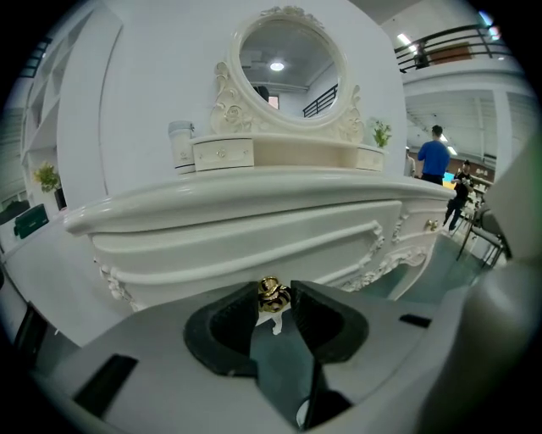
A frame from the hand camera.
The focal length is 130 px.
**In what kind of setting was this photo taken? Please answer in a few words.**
A large indoor room with white furniture

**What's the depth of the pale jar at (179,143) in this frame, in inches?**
Maybe 12.8 inches.

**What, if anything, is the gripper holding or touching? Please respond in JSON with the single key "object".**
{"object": "ornate gold-coloured knob"}

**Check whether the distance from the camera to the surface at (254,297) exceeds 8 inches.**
no

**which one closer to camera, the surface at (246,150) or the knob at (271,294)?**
The knob at (271,294) is nearer.

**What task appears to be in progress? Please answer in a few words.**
Opening or closing a drawer

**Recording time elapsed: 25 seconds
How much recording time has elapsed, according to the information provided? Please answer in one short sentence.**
The elapsed recording time is 25 seconds.

